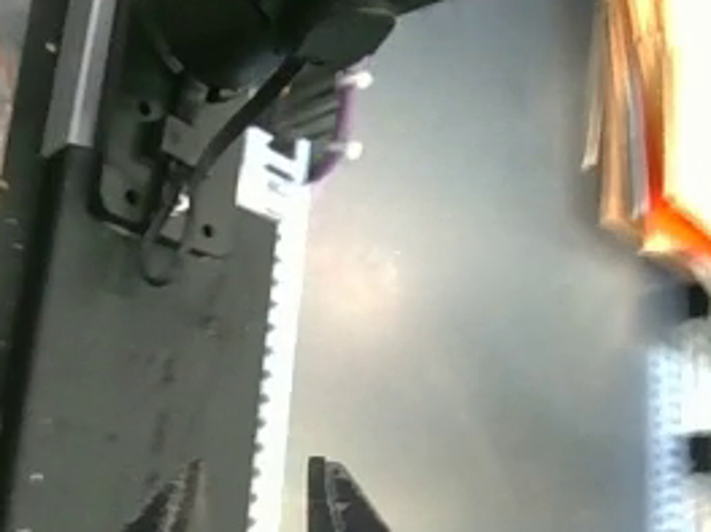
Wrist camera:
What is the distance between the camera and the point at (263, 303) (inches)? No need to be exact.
19 in
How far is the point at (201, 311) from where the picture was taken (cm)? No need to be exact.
45 cm
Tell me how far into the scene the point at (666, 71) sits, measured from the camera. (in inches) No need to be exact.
29 in
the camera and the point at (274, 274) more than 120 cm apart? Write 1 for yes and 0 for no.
0
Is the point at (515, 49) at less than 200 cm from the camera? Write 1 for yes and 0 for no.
1
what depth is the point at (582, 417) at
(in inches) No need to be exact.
26 in
